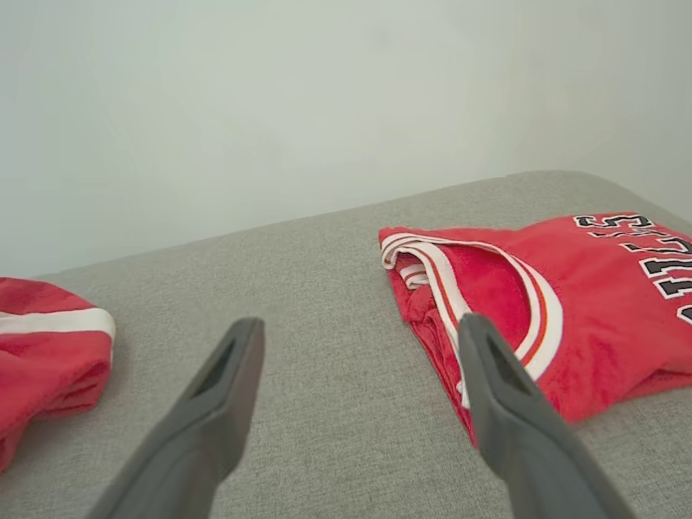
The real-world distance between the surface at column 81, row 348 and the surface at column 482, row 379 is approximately 0.258 m.
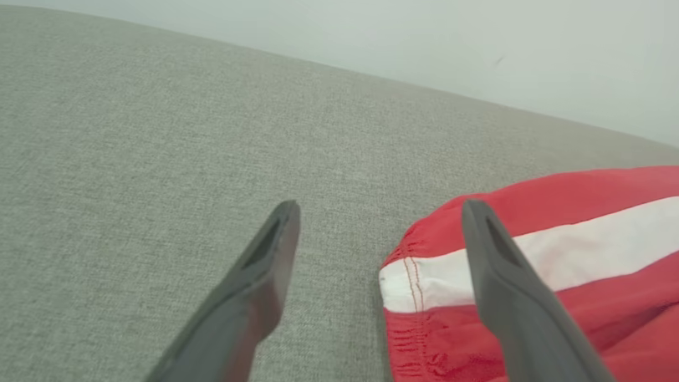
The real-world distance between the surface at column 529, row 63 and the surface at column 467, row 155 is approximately 0.337 m.
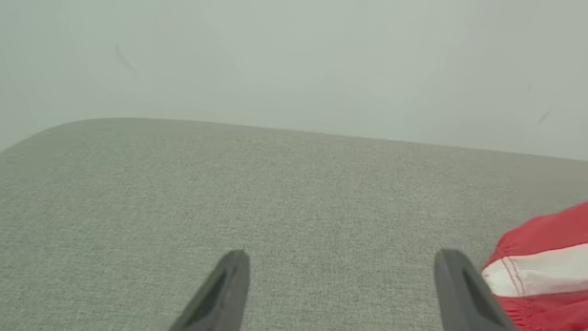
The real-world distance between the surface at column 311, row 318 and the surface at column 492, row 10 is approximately 0.511 m.
